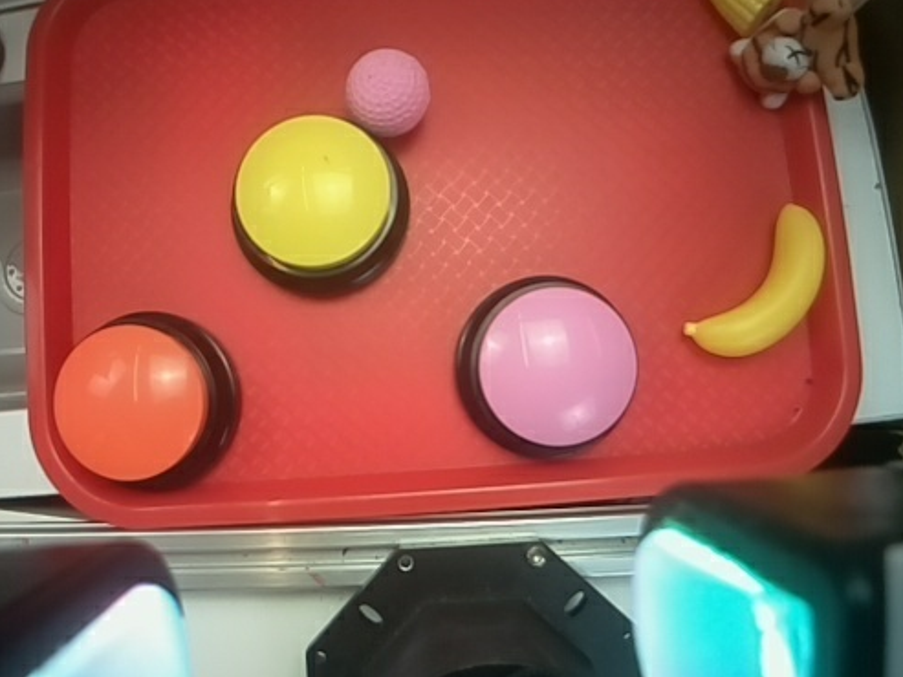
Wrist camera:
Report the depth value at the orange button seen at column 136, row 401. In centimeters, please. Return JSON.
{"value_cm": 28}
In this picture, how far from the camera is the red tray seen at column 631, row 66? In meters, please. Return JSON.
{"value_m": 0.31}
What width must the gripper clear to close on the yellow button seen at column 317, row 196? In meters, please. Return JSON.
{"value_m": 0.07}
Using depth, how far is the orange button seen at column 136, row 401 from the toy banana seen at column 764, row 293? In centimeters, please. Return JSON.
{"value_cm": 30}
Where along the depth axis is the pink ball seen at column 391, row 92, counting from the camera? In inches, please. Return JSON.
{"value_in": 11}
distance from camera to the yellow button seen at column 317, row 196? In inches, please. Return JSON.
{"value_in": 11}
